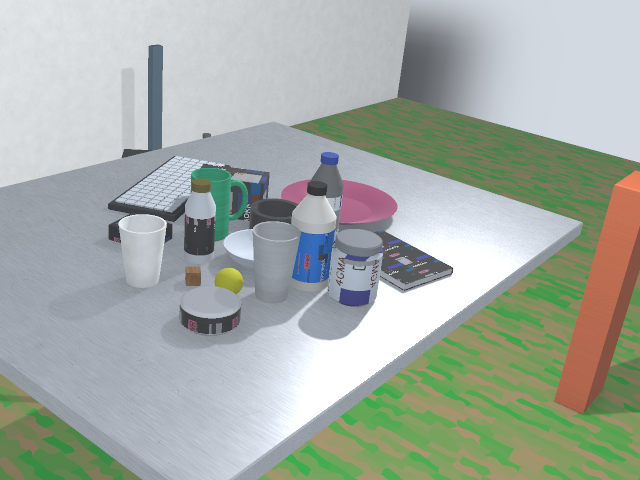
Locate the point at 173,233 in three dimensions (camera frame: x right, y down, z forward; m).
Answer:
(-0.256, -0.011, 1.318)

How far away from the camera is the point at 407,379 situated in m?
2.588

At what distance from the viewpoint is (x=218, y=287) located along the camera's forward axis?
1087 millimetres

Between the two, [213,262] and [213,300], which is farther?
[213,262]

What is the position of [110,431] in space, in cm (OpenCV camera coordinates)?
(-23.2, 21.2, 83.8)

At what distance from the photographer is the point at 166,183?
148.2 cm

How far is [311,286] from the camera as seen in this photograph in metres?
1.173

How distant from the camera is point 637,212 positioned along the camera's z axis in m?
2.208

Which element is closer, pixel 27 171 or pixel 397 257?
pixel 397 257

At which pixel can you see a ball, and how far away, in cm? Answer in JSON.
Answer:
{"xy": [229, 280], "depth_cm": 111.2}

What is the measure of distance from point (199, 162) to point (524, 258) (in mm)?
701

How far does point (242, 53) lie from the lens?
458.3 cm

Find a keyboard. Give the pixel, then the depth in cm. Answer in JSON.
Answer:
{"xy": [161, 190], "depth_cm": 144.7}

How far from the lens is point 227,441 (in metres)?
0.842

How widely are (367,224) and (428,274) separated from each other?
232 millimetres

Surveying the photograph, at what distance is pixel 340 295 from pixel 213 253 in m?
0.237

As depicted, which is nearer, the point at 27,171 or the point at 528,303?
the point at 528,303

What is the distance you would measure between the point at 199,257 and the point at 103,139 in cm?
293.7

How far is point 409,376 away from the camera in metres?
2.605
